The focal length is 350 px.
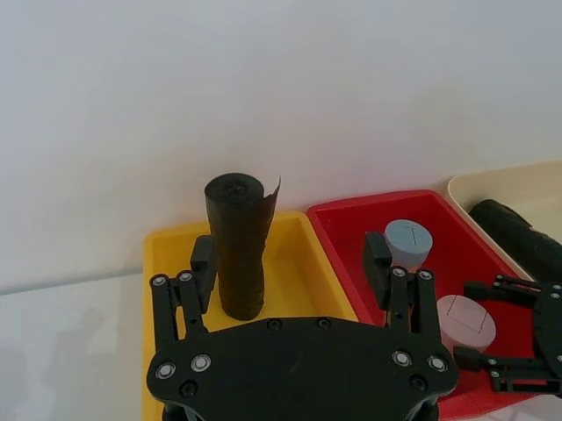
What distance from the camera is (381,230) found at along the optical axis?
1.499ft

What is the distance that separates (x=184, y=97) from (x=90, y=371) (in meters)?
0.274

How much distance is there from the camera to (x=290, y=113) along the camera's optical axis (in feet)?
1.131

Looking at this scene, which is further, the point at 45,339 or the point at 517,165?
the point at 517,165

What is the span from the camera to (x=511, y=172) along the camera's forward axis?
47.7cm

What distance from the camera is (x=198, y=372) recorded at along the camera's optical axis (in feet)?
0.328

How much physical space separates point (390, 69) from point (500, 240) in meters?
0.287

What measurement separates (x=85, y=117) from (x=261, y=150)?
16.3 centimetres

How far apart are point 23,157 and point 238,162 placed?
0.192 m

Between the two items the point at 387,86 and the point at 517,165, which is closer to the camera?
the point at 387,86

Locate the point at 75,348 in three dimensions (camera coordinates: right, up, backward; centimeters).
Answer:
(-20.9, -14.5, -34.5)

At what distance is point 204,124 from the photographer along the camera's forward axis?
32.9cm

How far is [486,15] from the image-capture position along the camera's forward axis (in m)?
0.329

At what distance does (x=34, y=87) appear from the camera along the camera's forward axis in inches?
10.62

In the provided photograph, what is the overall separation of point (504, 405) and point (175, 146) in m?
0.351

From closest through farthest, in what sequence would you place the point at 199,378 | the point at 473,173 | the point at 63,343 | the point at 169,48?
the point at 199,378
the point at 169,48
the point at 63,343
the point at 473,173

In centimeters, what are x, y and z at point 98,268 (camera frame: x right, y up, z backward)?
(-21.9, -7.6, -40.9)

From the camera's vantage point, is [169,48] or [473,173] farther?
[473,173]

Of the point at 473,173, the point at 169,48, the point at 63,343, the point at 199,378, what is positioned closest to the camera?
the point at 199,378

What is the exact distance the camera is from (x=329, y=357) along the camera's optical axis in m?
0.102

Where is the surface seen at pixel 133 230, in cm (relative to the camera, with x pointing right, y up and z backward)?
(-16.7, -2.8, -38.5)

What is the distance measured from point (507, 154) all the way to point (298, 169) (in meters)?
0.293

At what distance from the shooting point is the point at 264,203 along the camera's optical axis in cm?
27.2
